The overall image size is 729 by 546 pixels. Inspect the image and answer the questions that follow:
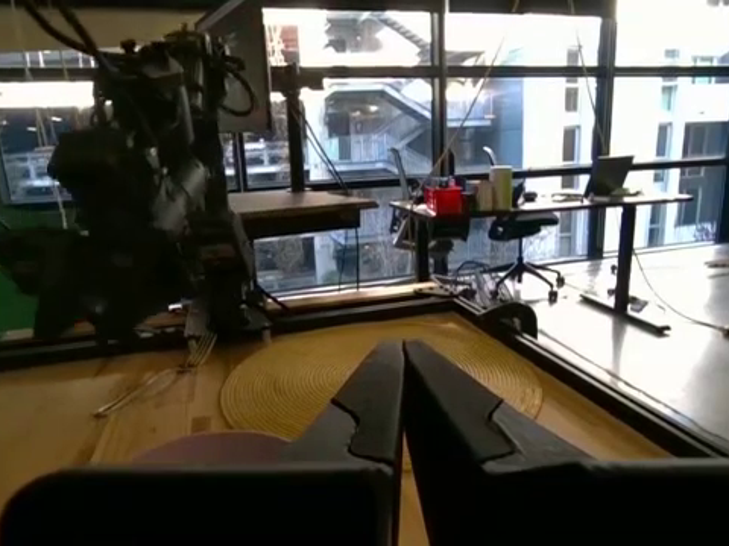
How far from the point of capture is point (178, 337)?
723 mm

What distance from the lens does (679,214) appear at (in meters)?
4.400

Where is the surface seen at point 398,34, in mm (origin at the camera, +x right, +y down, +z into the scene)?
(231, -1630, 3368)

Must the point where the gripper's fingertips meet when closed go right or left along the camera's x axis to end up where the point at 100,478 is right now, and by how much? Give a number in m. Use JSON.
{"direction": "left", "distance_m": 0.028}

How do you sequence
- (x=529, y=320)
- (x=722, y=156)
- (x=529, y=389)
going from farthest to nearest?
(x=722, y=156), (x=529, y=320), (x=529, y=389)

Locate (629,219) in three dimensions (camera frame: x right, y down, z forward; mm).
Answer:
(1546, -314, 2891)

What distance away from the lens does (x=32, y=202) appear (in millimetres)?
3136

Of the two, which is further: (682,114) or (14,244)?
(682,114)

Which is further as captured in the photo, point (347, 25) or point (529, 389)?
point (347, 25)

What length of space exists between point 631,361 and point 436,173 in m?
1.805

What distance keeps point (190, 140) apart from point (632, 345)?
277.2cm

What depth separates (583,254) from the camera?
12.907ft

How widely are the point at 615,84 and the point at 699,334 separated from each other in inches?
87.13

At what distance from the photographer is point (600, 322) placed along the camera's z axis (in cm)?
301.3

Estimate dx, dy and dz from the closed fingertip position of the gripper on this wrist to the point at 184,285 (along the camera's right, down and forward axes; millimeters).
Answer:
(-141, -10, 250)

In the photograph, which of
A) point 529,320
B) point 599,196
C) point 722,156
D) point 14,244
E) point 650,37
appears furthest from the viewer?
point 722,156

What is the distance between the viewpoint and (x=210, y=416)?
0.516 m

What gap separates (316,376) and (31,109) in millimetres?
3349

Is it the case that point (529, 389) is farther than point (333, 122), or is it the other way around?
point (333, 122)

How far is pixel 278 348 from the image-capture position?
0.690 meters

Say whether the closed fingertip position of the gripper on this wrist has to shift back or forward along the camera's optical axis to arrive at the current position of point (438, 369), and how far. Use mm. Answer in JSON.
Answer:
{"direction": "back", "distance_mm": 21}

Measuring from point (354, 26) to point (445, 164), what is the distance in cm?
111.5

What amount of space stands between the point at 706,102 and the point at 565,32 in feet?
5.130

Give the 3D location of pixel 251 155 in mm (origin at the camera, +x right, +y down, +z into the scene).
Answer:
(-711, -737, 3097)

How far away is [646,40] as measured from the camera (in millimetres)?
3914

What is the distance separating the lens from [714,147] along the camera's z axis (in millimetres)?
4353

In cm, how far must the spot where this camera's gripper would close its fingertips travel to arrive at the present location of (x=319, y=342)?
61.0
